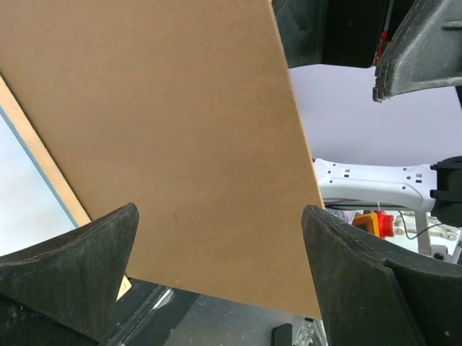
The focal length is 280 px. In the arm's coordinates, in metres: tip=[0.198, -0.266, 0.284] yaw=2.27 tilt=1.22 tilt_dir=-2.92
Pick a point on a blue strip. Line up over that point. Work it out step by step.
Blue strip: at (9, 122)
Going straight down, the gripper lands at: (42, 210)
Error right in the picture ≈ -0.038 m
Error up in the picture ≈ 0.092 m
Picture right, in the arm's axes = (cos(yaw), sin(yaw)) = (cos(2.27), sin(2.27)) = (-0.644, 0.765)
Picture up, in the arm's axes = (-sin(yaw), cos(yaw)) = (-0.765, -0.644)
Move = error right · picture right + error up · picture up = -0.038 · (-0.644, 0.765) + 0.092 · (-0.765, -0.644) = (-0.046, -0.088) m
New position = tip + move = (0.198, -0.266) + (-0.046, -0.088) = (0.152, -0.354) m
Length of the move = √((-0.046)² + (-0.088)²) = 0.099 m
Lined up to begin with (within 0.02 m)? 0.099 ≥ 0.02, so no
